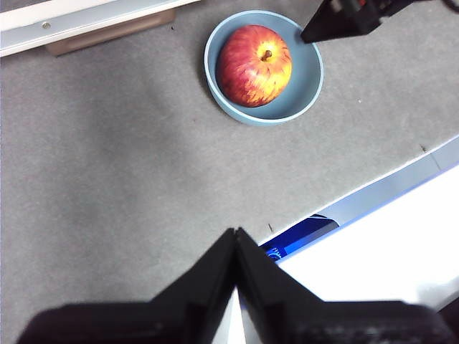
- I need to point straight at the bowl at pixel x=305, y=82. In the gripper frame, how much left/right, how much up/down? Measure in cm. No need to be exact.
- It's 7 cm to the right and 4 cm up.
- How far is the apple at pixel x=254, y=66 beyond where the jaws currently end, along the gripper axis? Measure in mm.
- 215 mm along the approach axis.
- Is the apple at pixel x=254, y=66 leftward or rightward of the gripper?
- Hmm, right.
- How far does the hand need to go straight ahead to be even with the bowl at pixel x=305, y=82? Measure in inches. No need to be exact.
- 10 in or so.
